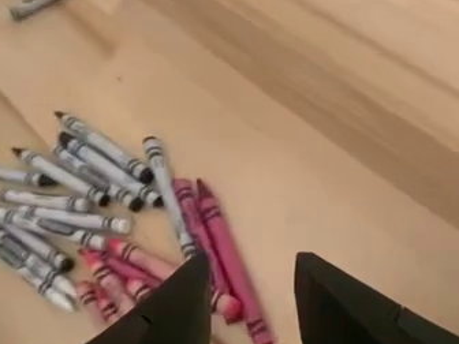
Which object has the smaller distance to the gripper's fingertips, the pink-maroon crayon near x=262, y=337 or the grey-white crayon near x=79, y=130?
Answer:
pink-maroon crayon
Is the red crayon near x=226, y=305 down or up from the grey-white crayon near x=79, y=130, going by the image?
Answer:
down
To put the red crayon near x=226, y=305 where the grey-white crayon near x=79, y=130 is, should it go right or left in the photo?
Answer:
left
